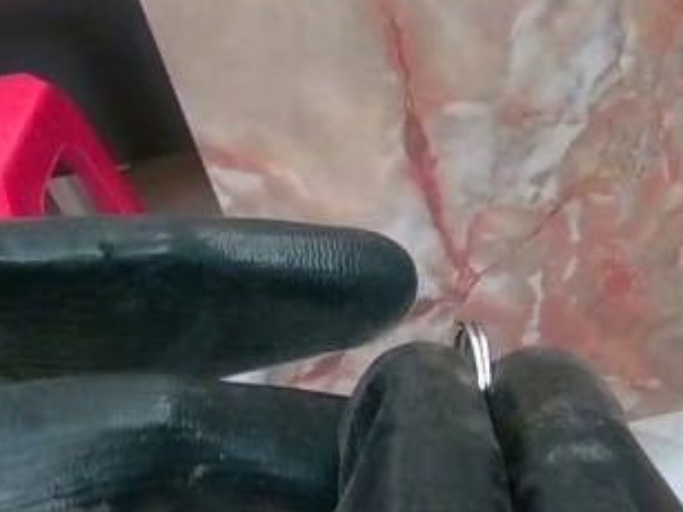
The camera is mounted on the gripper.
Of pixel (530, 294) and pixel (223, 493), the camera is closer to pixel (223, 493).
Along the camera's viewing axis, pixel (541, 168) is 62.0 cm out.
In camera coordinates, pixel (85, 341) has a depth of 14.7 cm.
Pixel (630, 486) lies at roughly 6.4 cm from the camera.
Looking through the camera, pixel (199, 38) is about 56.4 cm away.
